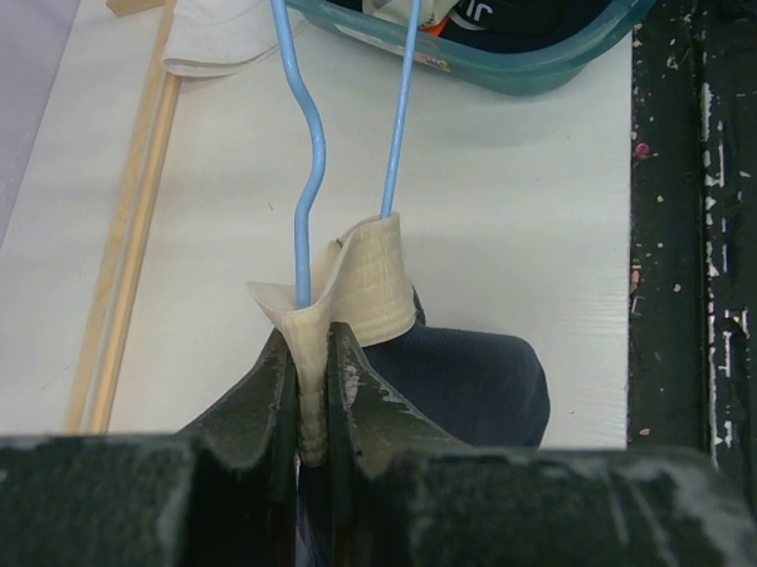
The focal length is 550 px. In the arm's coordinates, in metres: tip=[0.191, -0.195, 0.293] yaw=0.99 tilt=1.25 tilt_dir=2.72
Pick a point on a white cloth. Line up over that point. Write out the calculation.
White cloth: pixel (360, 283)
Going straight down, the gripper lands at: (496, 406)
Error right in the picture: about 0.010 m, after correcting for the viewing angle (in raw pixels, the point is left of the landing spot)
Error up in the picture: about 0.015 m
Picture right, in the arm's axes = (cos(yaw), sin(yaw)) = (cos(0.99), sin(0.99)) = (0.549, 0.836)
Picture up, in the arm's axes = (-sin(yaw), cos(yaw)) = (-0.836, 0.549)
Move = error right * picture right + error up * picture up = 0.010 * (0.549, 0.836) + 0.015 * (-0.836, 0.549) = (-0.007, 0.017) m
Target = tip + move = (0.191, -0.195) + (-0.007, 0.017) = (0.184, -0.178) m
Distance to move = sqrt((-0.007)^2 + 0.017^2) = 0.018 m
Already lined up (within 0.02 m)? 0.018 < 0.02, so yes
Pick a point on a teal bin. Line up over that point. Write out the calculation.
Teal bin: pixel (527, 73)
Going straight down, the gripper lands at: (496, 406)
Error right in the picture: about 0.058 m
Error up in the picture: about 0.218 m
Picture right, in the arm's axes = (cos(yaw), sin(yaw)) = (cos(0.99), sin(0.99)) = (0.549, 0.836)
Picture up, in the arm's axes = (-sin(yaw), cos(yaw)) = (-0.836, 0.549)
Move = error right * picture right + error up * picture up = 0.058 * (0.549, 0.836) + 0.218 * (-0.836, 0.549) = (-0.150, 0.168) m
Target = tip + move = (0.191, -0.195) + (-0.150, 0.168) = (0.041, -0.027) m
Distance to move = sqrt((-0.150)^2 + 0.168^2) = 0.225 m
Already lined up (within 0.02 m)? 0.225 >= 0.02, so no
